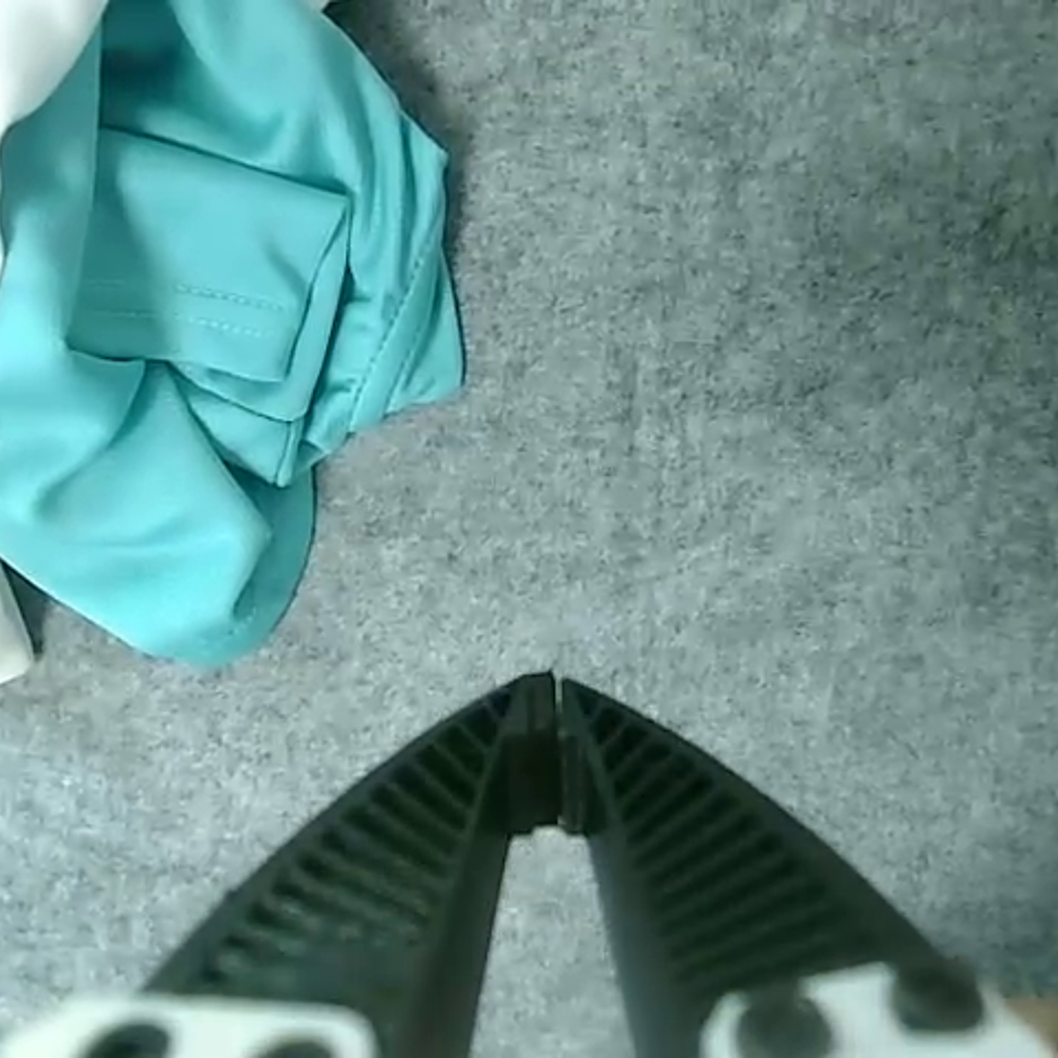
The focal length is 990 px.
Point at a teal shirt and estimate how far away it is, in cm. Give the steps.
Location: (225, 292)
Endpoints: (4, 558), (376, 74)
Size in the image = √((376 - 4)² + (558 - 74)²) = 610 px
True size ≈ 14.0 cm
Depth = focal length · true size / size in the image = 990 · 14.0 / 610 = 22.7 cm
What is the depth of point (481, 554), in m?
0.251
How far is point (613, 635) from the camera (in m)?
0.250
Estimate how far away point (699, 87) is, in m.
0.227
